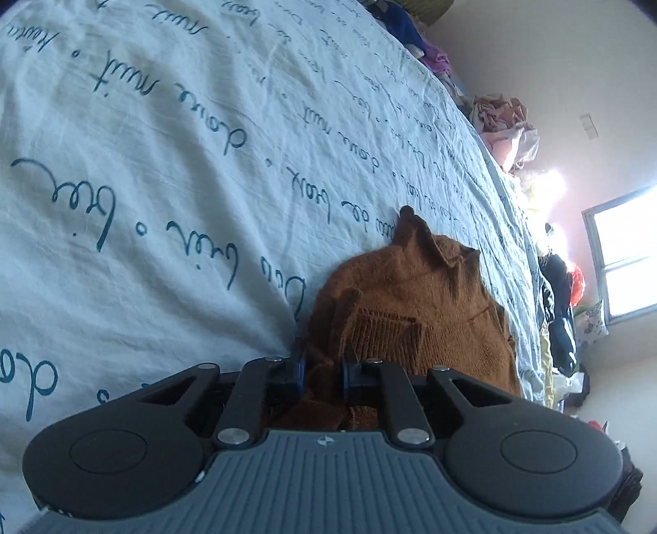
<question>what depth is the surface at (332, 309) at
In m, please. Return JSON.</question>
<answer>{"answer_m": 0.148}</answer>
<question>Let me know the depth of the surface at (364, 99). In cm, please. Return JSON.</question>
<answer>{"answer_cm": 27.0}</answer>
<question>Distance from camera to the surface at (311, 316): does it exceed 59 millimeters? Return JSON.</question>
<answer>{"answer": true}</answer>
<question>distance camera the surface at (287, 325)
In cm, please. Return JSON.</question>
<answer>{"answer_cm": 14.5}</answer>
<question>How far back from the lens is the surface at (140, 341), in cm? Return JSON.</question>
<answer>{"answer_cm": 9.5}</answer>
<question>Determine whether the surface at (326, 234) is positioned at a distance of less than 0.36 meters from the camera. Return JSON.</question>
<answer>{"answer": true}</answer>
